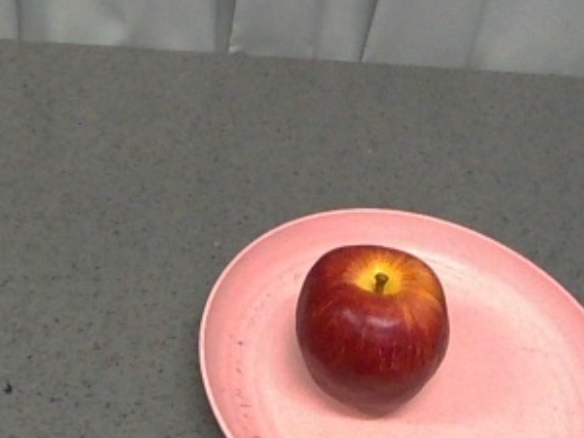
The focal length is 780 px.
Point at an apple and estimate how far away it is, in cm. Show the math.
Position in the image: (372, 324)
Endpoints: (372, 246), (372, 409)
Apparent size = 409 - 246 = 163 px
Actual size: about 8.1 cm
Distance = focal length * actual size / apparent size = 780 * 8.1 / 163 = 38.8 cm
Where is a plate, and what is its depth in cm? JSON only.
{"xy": [524, 437], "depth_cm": 39.8}
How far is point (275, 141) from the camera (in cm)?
61.8
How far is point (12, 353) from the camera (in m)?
0.429
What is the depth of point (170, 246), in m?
0.509
